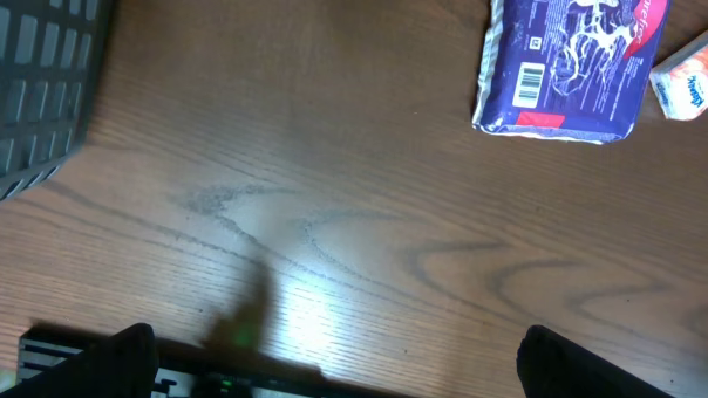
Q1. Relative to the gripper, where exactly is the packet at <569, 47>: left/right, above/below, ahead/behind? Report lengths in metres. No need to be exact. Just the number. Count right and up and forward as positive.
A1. (0.19, 0.06, 0.25)

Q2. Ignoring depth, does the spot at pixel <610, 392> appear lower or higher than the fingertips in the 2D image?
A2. lower

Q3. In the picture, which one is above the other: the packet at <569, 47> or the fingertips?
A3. the packet at <569, 47>

